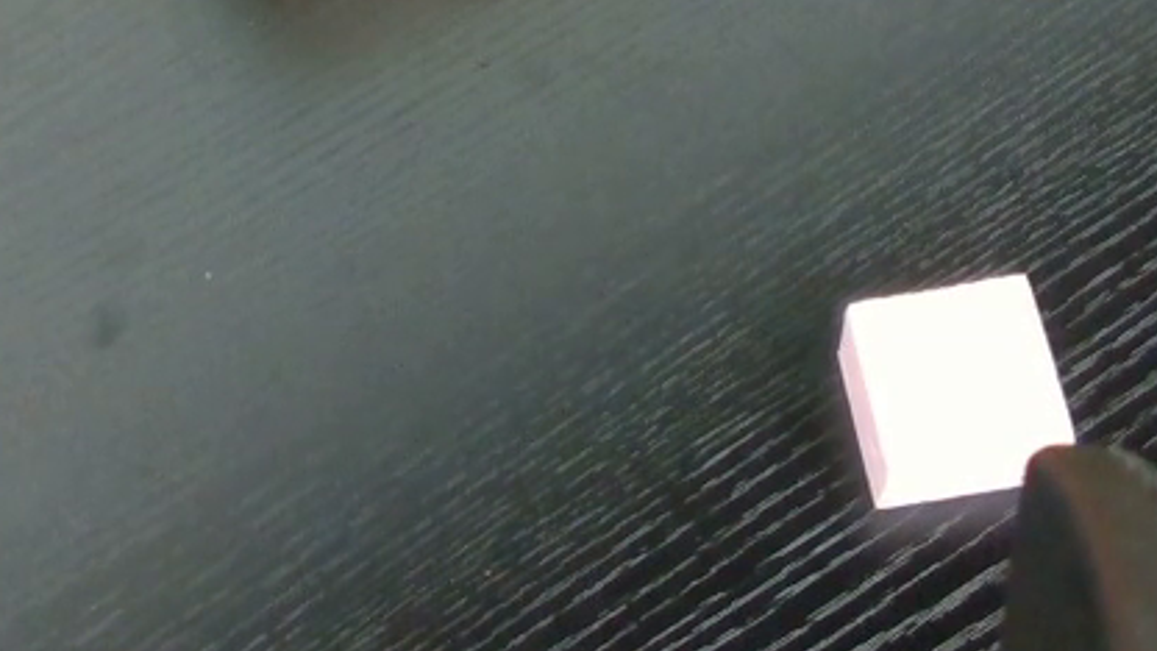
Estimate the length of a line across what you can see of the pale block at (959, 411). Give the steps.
Real span: about 4.1 cm
Opposite edges: (929, 291), (980, 494)
Apparent span = sqrt((980 - 929)^2 + (494 - 291)^2) = 209 px
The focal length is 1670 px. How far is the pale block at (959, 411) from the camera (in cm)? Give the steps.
Depth = focal length * real span / apparent span = 1670 * 4.1 / 209 = 32.8 cm
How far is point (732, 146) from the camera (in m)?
0.39
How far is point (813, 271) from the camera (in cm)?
37.9
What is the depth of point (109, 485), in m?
0.38
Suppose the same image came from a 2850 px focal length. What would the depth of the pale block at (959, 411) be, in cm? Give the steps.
Depth = focal length * real span / apparent span = 2850 * 4.1 / 209 = 55.9 cm
